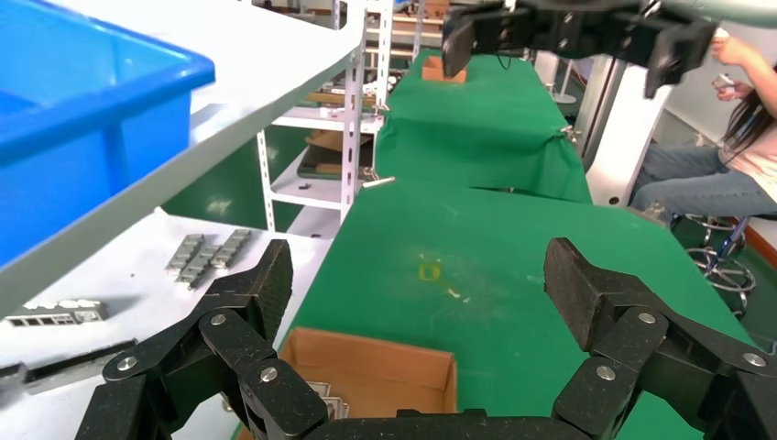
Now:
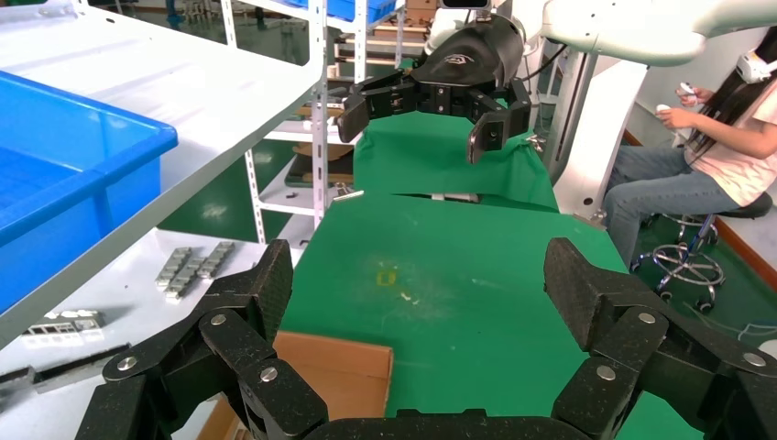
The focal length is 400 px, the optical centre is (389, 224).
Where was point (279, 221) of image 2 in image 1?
[290, 213]
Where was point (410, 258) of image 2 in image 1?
[453, 250]
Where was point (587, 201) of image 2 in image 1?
[613, 200]
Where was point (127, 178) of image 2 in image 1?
[150, 117]
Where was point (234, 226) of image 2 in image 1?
[243, 218]
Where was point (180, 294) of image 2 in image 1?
[192, 285]
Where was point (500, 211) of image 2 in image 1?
[547, 202]
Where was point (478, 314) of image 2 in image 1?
[540, 316]
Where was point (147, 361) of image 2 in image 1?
on the gripper
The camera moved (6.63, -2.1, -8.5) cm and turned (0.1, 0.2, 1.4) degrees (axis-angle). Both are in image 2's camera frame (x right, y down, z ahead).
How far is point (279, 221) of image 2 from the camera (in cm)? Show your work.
Match in image 1: (290, 213)
Lens distortion: small
With the camera's turn undone = (290, 213) rotated by (-0.1, -0.2, -1.4) degrees = (288, 216)
Shift in x = 288 - 279 = 9 px, too small to triangulate
Estimated depth: about 223.2 cm
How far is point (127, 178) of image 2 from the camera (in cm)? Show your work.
Match in image 1: (150, 117)
Lens distortion: small
With the camera's turn undone = (150, 117) rotated by (-0.1, -0.2, -1.4) degrees = (146, 123)
Shift in y = 123 - 178 = -55 px
Pixels from centre = 123 - 224 = -101 px
Depth = (focal length * move down - pixels from centre * move ahead) / shift = (400 * (-2.1) - (-101) * (-8.5)) / (-55) = (-840 - 858.5) / (-55) = -1698.5 / (-55) = 30.9 cm
